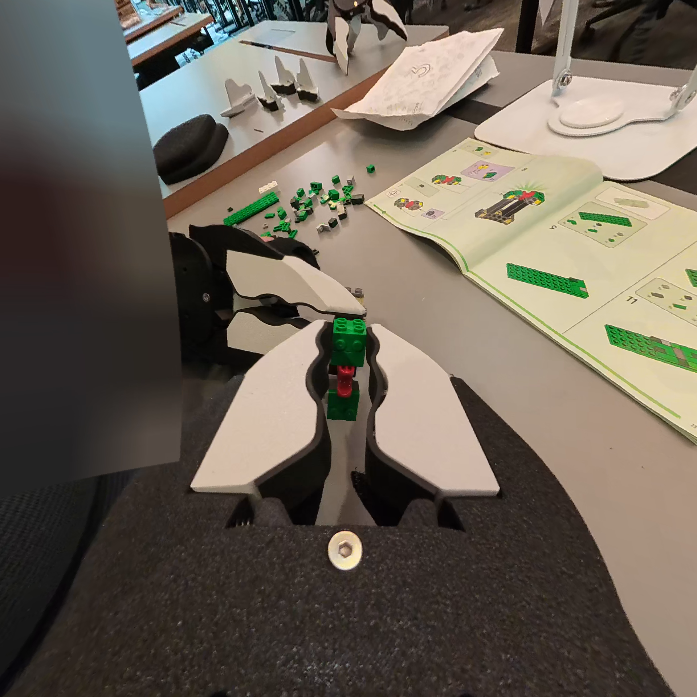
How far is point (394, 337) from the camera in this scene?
114 millimetres

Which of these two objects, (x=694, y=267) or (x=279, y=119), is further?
(x=279, y=119)

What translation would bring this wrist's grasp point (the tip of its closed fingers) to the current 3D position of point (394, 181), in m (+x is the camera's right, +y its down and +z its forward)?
(0.064, -0.223, 0.264)

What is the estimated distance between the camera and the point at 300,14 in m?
3.66

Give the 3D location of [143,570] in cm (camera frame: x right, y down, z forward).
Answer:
(-3.5, 3.8, 5.0)

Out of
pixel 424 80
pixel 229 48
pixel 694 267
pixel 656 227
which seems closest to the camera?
pixel 694 267

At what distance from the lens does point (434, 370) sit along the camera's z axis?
9.7 cm

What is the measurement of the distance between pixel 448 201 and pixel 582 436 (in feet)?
0.92

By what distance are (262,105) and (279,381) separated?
2.619 ft

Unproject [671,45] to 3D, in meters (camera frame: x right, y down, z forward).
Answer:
(1.657, -1.554, 1.502)

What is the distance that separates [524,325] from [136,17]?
200.72 inches

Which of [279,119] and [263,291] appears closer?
[263,291]

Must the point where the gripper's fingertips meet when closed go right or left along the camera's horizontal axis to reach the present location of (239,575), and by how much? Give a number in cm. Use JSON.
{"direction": "left", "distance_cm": 1.7}

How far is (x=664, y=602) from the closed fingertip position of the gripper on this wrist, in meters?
0.21

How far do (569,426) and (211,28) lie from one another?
24.945 feet

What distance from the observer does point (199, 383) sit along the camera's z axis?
1.035 ft

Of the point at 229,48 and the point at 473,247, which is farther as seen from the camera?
the point at 229,48

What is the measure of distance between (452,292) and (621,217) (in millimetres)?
164

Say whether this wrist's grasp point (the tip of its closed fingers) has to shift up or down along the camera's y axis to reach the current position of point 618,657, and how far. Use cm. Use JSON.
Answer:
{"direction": "down", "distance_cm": 5.4}

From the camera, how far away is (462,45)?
17.39 inches

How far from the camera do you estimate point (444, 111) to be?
46.7cm

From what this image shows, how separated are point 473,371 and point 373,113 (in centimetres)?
43.7

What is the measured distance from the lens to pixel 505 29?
2.19 meters

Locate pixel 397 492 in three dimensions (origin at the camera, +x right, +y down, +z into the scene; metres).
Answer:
(0.012, 0.035, 0.070)

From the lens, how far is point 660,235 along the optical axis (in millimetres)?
249

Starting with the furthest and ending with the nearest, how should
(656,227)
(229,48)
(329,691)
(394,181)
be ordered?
(229,48) → (394,181) → (656,227) → (329,691)

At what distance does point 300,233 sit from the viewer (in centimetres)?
40.7
